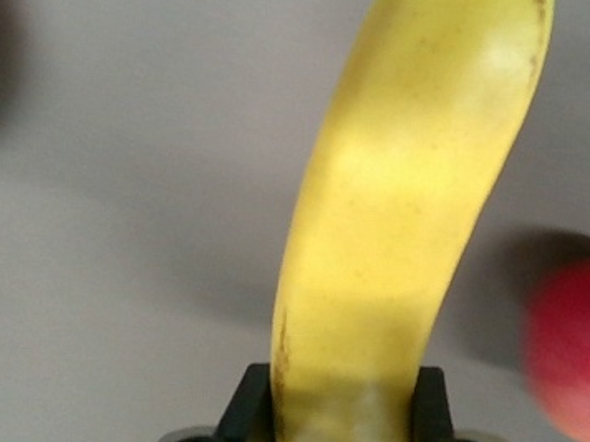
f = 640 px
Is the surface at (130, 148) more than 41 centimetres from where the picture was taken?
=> no
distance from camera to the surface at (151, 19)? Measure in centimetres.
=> 26.6 centimetres, roughly.
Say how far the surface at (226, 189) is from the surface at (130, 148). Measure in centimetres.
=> They're about 4.5 centimetres apart.
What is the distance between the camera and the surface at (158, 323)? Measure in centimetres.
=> Roughly 32.7 centimetres from the viewpoint.
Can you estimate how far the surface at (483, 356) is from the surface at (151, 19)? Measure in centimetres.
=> Around 21.8 centimetres.
